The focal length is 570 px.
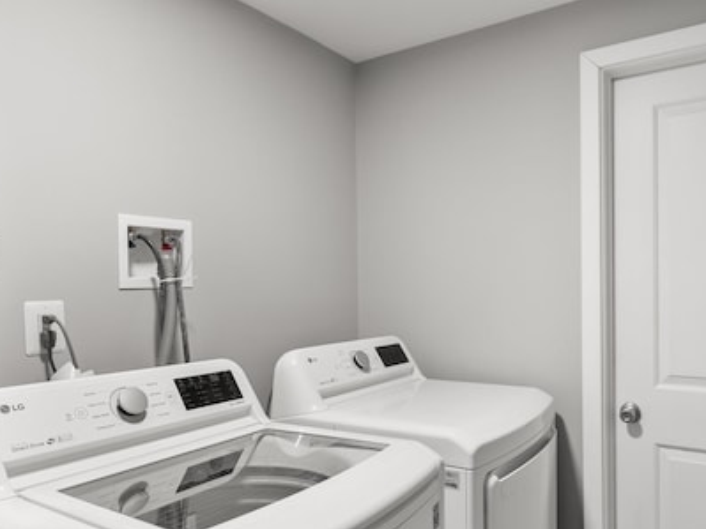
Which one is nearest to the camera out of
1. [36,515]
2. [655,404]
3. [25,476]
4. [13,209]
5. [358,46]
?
[36,515]

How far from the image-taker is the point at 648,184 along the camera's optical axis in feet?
6.05

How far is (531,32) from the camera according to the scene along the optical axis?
2.05m

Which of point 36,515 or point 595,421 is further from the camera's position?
point 595,421

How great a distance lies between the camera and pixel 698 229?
174cm

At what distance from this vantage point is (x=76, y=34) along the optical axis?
160 cm

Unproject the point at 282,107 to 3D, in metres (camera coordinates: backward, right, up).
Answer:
(-2.16, -0.25, 0.57)

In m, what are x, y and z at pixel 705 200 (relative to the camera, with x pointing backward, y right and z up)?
(-1.73, 1.13, 0.21)

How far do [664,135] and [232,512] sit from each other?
1728 mm

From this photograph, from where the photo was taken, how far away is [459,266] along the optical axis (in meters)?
2.21

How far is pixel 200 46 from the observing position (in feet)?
6.20

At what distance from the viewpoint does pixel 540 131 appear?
2013 millimetres

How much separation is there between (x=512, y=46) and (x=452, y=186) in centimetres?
55

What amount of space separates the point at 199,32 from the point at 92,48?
368 mm

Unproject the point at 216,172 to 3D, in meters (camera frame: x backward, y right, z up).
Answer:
(-1.91, -0.43, 0.29)

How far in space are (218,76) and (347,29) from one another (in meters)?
0.57

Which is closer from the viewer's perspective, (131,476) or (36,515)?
(36,515)

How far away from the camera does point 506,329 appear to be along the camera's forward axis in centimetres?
208

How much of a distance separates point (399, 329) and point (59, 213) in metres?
1.31

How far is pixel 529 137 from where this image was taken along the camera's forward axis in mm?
2040

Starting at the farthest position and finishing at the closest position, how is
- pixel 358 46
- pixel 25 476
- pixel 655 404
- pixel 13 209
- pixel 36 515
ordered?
1. pixel 358 46
2. pixel 655 404
3. pixel 13 209
4. pixel 25 476
5. pixel 36 515

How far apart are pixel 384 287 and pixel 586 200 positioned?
0.90 metres

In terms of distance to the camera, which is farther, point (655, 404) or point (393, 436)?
point (655, 404)
